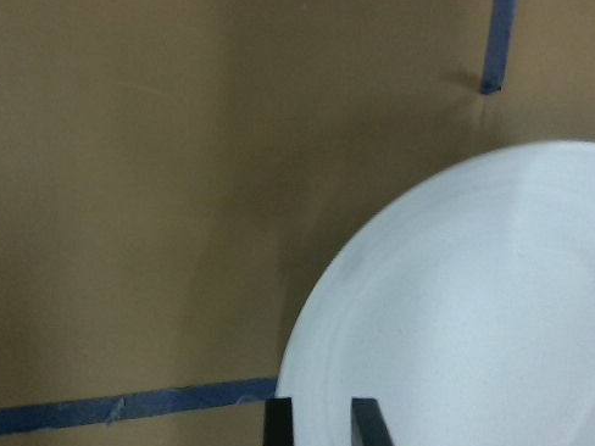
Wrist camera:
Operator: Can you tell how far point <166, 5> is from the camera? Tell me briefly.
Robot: Looks like 171 millimetres.
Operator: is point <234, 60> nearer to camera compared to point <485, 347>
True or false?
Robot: True
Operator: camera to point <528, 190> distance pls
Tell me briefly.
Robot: Approximately 221 millimetres.
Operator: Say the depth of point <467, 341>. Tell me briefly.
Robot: That's 239 millimetres.
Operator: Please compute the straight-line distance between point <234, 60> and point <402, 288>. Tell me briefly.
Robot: Roughly 106 millimetres in a straight line.
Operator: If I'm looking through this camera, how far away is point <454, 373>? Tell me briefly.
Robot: Roughly 241 millimetres from the viewpoint.
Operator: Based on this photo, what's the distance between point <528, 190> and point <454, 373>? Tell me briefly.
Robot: Approximately 82 millimetres.
